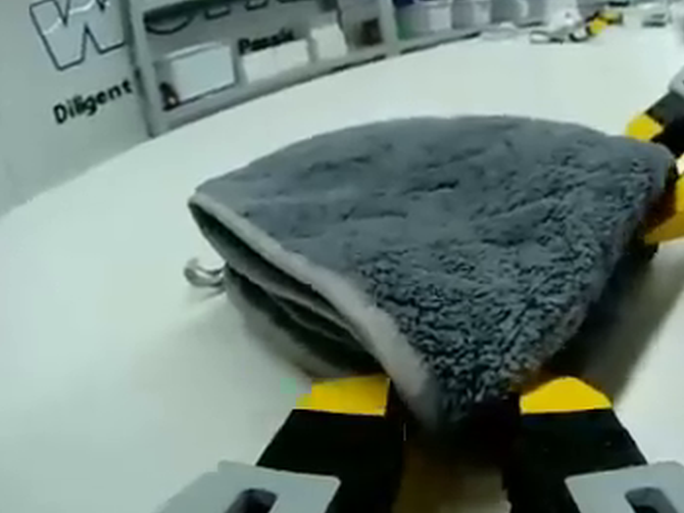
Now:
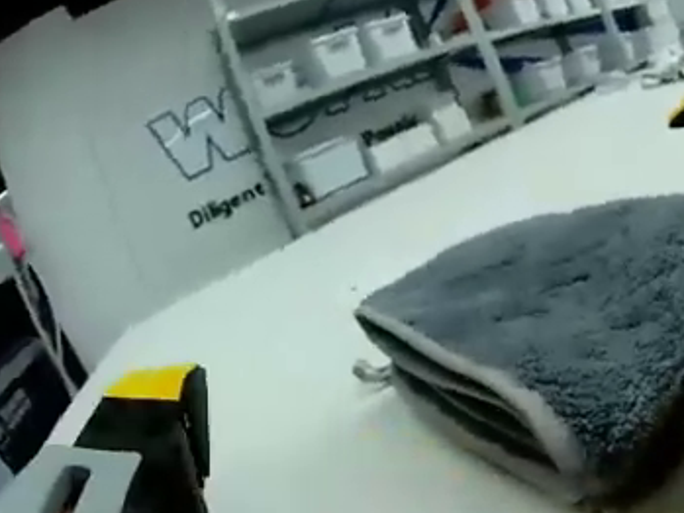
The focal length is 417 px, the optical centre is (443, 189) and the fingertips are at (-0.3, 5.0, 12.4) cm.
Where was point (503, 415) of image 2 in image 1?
[348, 338]
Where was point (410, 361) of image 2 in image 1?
[244, 261]
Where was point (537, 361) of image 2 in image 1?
[390, 272]
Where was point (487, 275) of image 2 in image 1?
[340, 170]
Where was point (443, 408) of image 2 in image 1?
[280, 321]
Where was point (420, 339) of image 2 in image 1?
[255, 235]
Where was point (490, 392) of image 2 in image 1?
[332, 308]
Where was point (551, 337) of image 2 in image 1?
[407, 243]
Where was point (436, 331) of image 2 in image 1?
[273, 226]
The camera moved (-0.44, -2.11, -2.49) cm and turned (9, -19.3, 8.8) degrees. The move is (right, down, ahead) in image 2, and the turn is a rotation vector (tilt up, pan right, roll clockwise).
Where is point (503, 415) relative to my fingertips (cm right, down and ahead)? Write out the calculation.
Match in image 1: (348, 338)
Lens distortion: too large to triangulate
Depth by eye ~ 14.3 cm
Right of the camera ~ 2.3 cm
Down from the camera ~ 8.8 cm
Offset = (right, down, depth) - fingertips = (2.3, 8.8, 14.3) - (-0.3, 5.0, 12.4) = (2.6, 3.8, 1.9) cm
Would the fingertips close on that exact spot? no
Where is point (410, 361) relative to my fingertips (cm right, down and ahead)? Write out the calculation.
Match in image 1: (244, 261)
Lens distortion: too large to triangulate
Depth by eye ~ 19.0 cm
Right of the camera ~ -1.6 cm
Down from the camera ~ 8.4 cm
Offset = (right, down, depth) - fingertips = (-1.6, 8.4, 19.0) - (-0.3, 5.0, 12.4) = (-1.3, 3.4, 6.6) cm
Would the fingertips close on that exact spot? no
